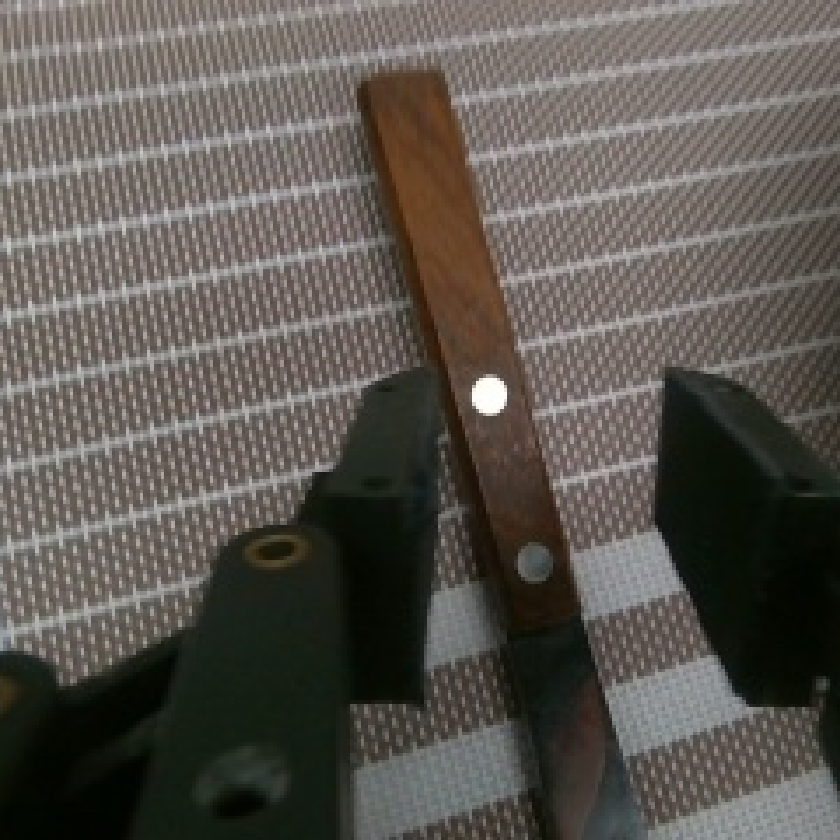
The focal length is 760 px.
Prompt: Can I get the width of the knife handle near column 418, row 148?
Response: 1.4cm

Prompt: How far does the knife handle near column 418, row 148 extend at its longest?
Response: 9.7cm

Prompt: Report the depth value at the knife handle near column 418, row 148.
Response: 13.1cm

